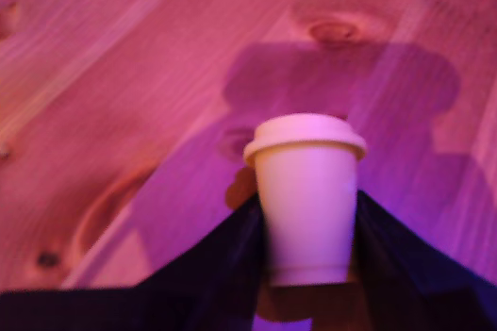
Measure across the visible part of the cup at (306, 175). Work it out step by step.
Actual size: about 4.5 cm
Opposite edges: (302, 113), (313, 283)
Size in the image = sqrt((313 - 302)^2 + (283 - 113)^2) = 170 px
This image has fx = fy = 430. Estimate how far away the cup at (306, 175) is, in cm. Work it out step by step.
Depth = focal length * actual size / size in the image = 430 * 4.5 / 170 = 11.4 cm
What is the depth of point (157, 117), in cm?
15.3
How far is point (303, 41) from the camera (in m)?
0.18
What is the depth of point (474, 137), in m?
0.17
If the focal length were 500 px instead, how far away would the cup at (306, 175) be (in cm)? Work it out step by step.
Depth = focal length * actual size / size in the image = 500 * 4.5 / 170 = 13.2 cm
